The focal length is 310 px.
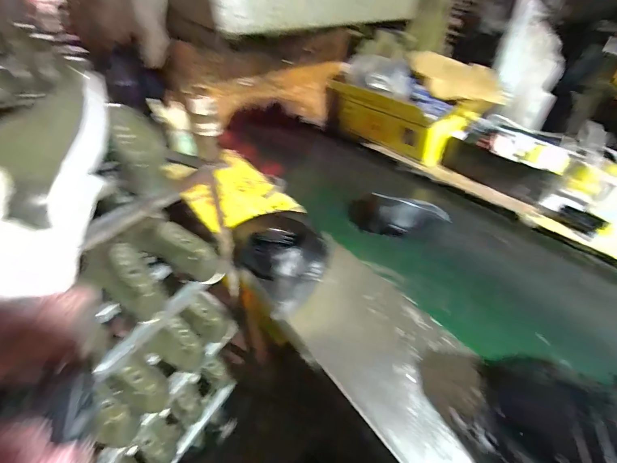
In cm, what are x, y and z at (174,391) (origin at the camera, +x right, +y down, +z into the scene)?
(-28.5, 34.2, 65.1)

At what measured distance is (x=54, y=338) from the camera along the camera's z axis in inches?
10.78

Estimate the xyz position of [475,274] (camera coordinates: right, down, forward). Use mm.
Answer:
(573, 148, 1052)

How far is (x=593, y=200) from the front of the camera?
31.97 inches

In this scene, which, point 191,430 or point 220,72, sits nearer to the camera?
point 191,430

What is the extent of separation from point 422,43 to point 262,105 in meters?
1.22

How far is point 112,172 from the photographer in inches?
19.26

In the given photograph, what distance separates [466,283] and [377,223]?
515mm

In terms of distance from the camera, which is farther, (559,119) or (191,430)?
(559,119)

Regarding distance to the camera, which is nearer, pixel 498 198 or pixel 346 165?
pixel 498 198

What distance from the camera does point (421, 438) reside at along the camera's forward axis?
1.390 ft

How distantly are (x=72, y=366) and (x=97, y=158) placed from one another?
0.29m

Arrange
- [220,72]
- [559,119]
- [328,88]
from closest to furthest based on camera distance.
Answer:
[220,72] < [328,88] < [559,119]

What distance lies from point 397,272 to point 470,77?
759 millimetres

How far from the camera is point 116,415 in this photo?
0.53m

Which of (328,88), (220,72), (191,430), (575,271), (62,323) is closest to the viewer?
(62,323)

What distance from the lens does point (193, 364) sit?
0.65 meters

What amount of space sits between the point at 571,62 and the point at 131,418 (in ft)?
8.93

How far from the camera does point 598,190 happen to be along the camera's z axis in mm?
797

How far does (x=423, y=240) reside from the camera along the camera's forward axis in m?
0.71

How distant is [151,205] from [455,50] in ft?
7.36

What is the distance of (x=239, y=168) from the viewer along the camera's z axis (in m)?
1.04

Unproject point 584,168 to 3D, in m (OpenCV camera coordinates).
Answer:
(0.746, -0.170, 0.826)
